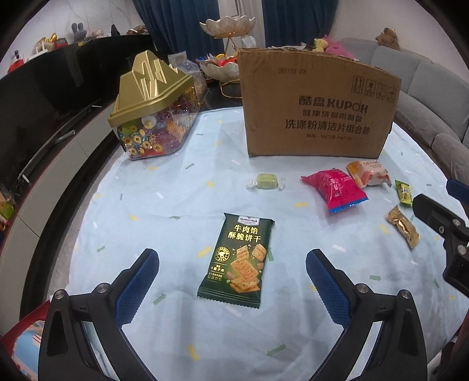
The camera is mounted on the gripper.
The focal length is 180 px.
Q: Which direction, right or left, would a camera pan that heads toward the cardboard box at 307,102?
A: right
Q: Sorting items by how far they are from the camera, closest first, does the gold lid at 152,85 come after the dark green cracker packet at 233,278?
A: yes
Q: After a 90-degree counterclockwise rotation of the image, is the gold lid at 152,85 positioned above or below the dark green cracker packet at 233,278?
A: below
Q: Tap the gold lid at 152,85 on its side farthest from the dark green cracker packet at 233,278. Does it scoot left or right as the camera sees it?
A: right
Q: If the image is read out row by row starting from the top, is the gold lid at 152,85 reached before the dark green cracker packet at 233,278?
A: yes
